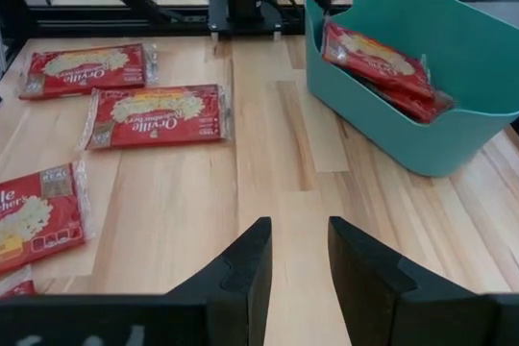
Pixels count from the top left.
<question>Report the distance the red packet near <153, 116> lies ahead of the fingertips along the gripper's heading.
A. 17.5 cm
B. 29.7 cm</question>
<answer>B</answer>
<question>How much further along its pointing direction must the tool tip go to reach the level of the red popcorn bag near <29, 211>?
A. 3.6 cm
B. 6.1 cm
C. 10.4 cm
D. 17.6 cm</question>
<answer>D</answer>
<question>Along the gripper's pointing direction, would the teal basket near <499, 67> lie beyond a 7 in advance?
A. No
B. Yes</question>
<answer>B</answer>
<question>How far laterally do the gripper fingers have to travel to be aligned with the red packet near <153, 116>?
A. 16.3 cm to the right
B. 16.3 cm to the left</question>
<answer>B</answer>
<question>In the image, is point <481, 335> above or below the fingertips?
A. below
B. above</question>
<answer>A</answer>
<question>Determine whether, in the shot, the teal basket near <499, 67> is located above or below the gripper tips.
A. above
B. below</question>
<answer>A</answer>
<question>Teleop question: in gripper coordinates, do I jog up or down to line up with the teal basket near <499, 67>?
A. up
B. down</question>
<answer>A</answer>
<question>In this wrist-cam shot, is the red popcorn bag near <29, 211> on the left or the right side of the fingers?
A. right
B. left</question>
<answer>B</answer>
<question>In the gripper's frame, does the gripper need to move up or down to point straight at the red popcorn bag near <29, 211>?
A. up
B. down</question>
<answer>B</answer>
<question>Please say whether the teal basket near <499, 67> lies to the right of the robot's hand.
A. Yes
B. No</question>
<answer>A</answer>
